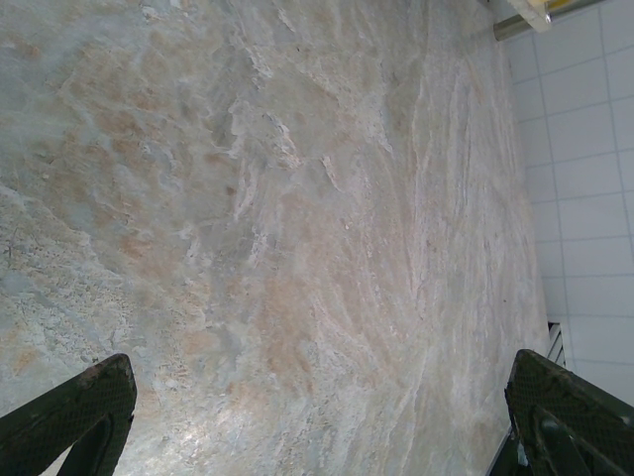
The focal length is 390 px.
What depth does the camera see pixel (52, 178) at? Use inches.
5.3 in.
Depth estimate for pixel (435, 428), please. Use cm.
32.1 cm.
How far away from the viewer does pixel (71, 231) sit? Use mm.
138 mm.
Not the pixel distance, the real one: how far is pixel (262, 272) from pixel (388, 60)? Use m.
0.217 m.
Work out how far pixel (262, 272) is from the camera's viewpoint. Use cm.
20.0 cm.
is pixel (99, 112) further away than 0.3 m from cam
No.
